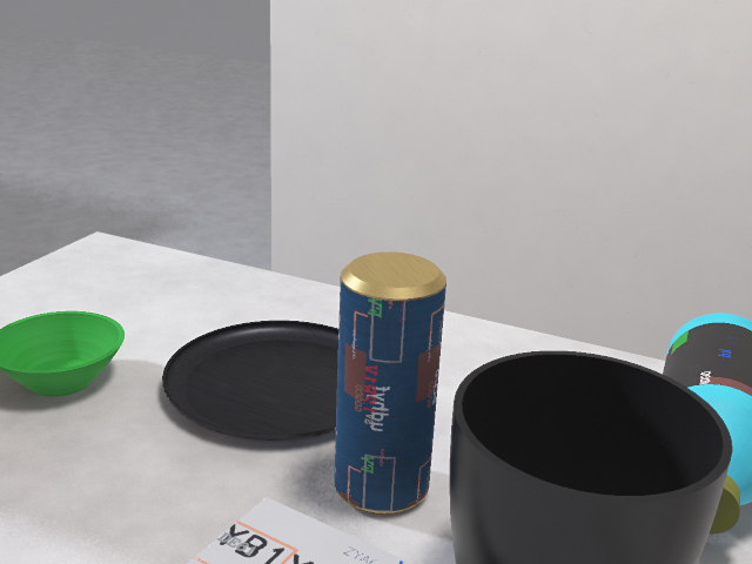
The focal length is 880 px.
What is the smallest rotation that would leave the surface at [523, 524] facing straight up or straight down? 88 degrees
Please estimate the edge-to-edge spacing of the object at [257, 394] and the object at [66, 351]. 0.031 m
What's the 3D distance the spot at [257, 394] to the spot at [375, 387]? 0.157 m
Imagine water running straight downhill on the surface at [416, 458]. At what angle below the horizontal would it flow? 90 degrees
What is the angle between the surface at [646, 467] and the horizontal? 85 degrees
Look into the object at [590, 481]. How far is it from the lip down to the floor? 0.094 m
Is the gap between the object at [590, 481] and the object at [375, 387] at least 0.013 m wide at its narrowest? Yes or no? yes
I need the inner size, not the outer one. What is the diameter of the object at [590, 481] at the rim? 0.112 m
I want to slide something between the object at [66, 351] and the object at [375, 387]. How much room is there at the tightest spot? 0.166 m
